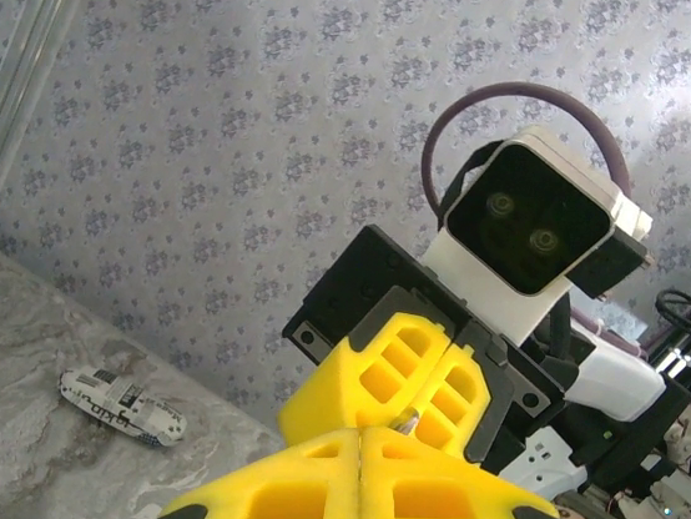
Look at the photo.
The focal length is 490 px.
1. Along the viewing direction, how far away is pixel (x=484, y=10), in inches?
About 25.7 in.
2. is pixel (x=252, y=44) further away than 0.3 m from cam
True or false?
True.
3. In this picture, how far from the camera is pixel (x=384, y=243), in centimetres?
About 18.2 cm.
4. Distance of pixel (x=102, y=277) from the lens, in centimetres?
About 81.5 cm.
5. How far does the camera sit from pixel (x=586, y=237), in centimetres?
About 15.1 cm.
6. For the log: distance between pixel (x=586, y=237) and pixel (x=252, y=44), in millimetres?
About 660 mm.
